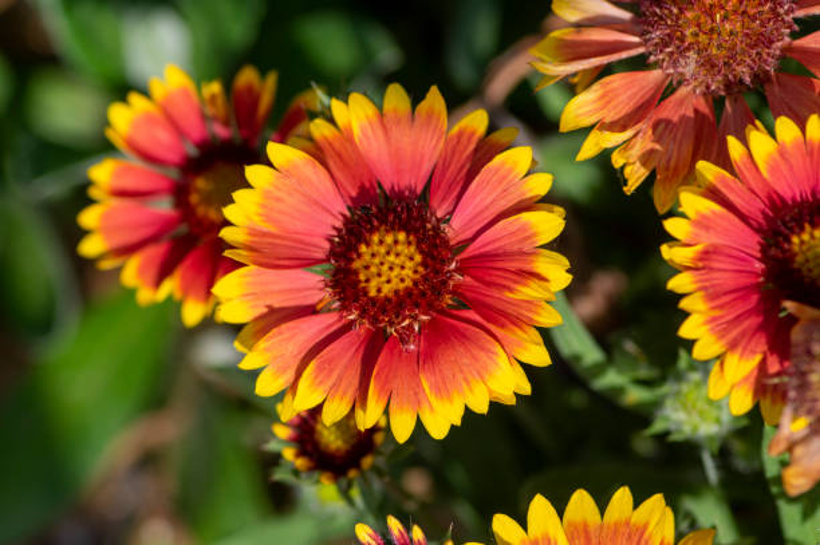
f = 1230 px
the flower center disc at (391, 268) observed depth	9.4 in.
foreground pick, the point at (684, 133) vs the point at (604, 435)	The point at (684, 133).
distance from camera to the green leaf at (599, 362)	9.9 in.
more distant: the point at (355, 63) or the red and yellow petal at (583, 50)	The point at (355, 63).
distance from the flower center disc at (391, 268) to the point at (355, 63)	4.4 in.
